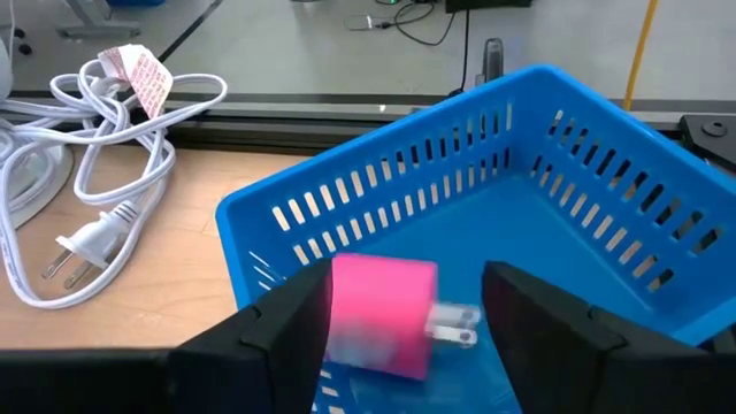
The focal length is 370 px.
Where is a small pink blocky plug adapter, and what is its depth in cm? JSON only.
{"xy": [383, 315], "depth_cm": 12.2}
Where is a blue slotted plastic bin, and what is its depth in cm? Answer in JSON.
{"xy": [598, 230], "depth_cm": 16.6}
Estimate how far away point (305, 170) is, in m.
0.146
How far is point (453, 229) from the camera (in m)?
0.183
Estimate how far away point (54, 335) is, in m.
0.184
